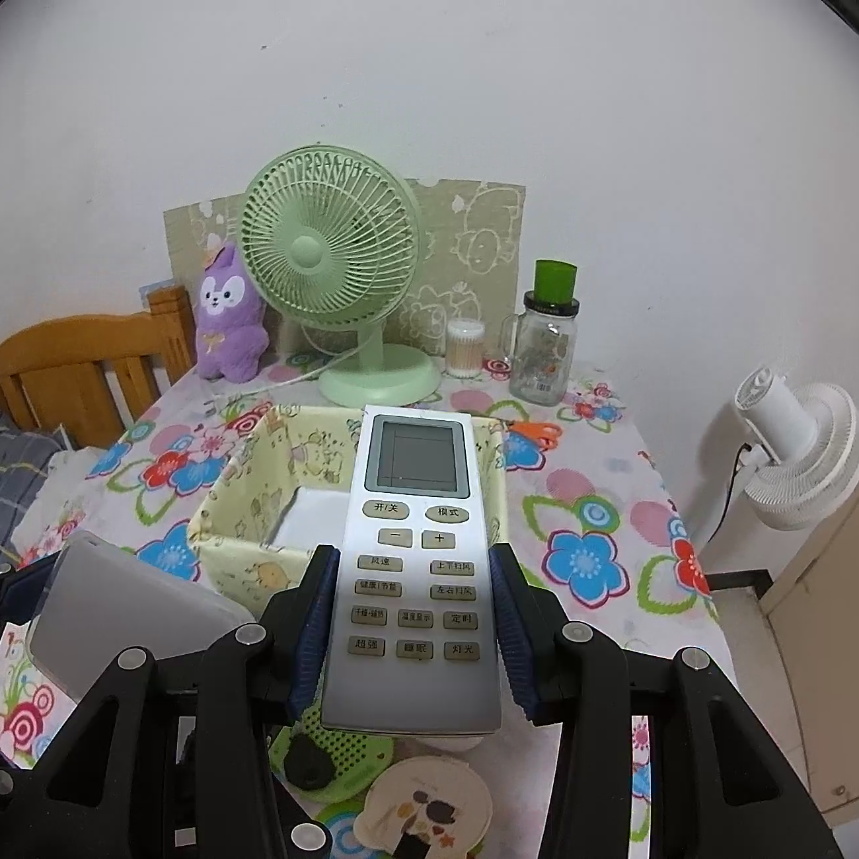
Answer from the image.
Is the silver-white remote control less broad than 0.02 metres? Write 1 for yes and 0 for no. 0
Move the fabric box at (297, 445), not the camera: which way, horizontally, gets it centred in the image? right
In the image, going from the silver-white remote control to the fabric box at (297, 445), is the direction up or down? up
